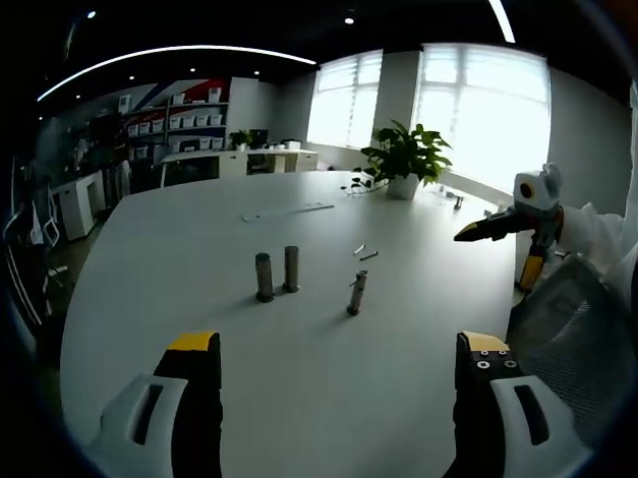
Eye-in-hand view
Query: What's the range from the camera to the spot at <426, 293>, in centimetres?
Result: roughly 32.0 centimetres
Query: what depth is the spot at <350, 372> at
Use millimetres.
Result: roughly 192 millimetres
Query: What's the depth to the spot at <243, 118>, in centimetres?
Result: roughly 458.0 centimetres
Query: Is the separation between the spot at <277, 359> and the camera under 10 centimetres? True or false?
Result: false
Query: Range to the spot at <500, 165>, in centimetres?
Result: roughly 164.3 centimetres
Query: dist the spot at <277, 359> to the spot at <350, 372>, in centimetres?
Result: roughly 7.8 centimetres
